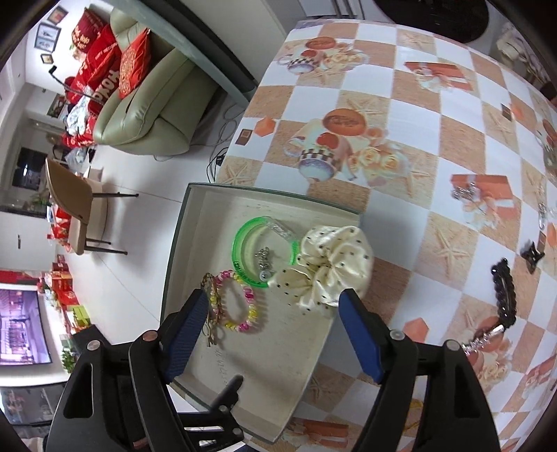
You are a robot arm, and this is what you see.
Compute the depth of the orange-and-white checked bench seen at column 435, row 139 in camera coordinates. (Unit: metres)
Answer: 0.168 metres.
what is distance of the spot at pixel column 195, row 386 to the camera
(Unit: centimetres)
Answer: 25.2 centimetres.
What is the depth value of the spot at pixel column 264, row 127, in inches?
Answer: 10.2 inches.
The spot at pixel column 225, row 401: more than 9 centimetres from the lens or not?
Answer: Yes.
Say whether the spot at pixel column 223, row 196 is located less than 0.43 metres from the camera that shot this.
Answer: Yes.
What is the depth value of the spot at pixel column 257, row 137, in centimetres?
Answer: 26.2 centimetres.
